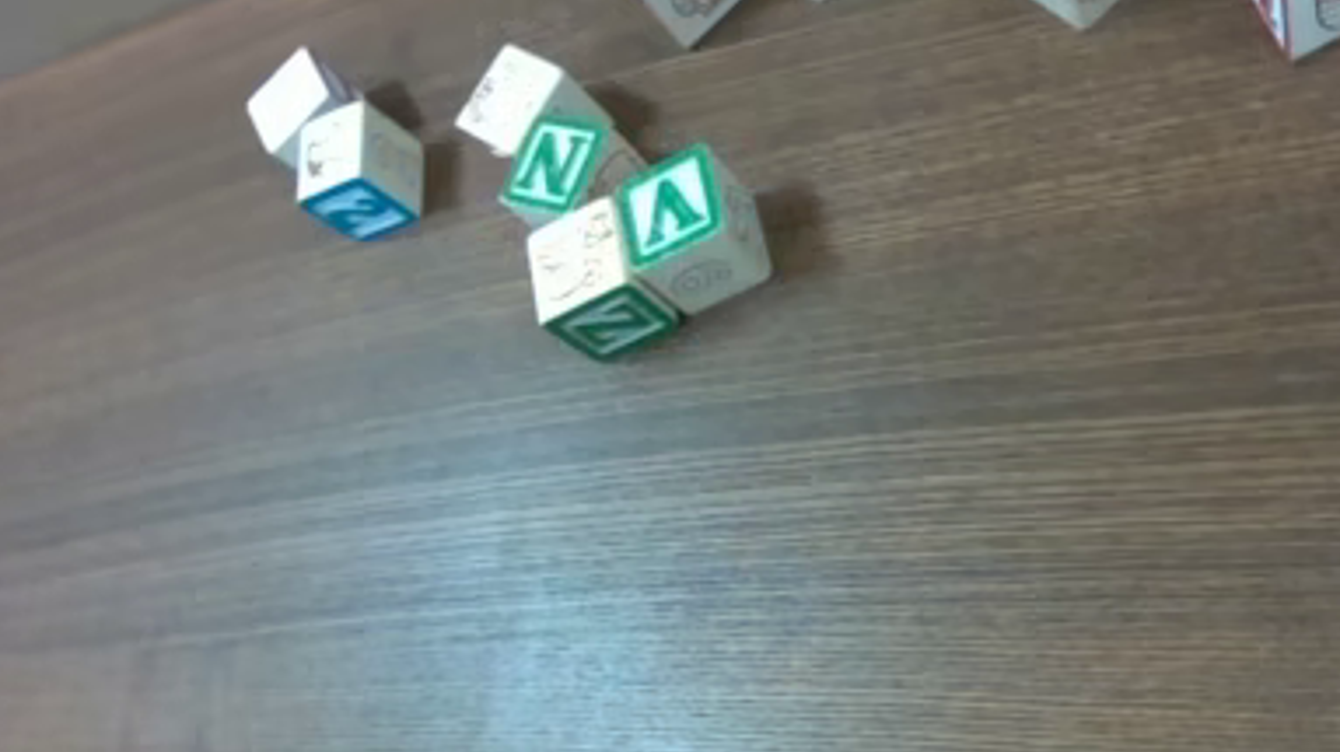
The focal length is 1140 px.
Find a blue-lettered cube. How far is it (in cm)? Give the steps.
Pixel: (358, 148)
Edges: (360, 103), (360, 239)
Size in the image = 239 − 103 = 136 px
True size ≈ 4.6 cm
Depth = focal length × true size ÷ size in the image = 1140 × 4.6 ÷ 136 = 38.6 cm
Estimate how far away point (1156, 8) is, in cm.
29.6
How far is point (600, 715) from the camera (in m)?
0.314
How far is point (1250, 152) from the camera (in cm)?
27.6
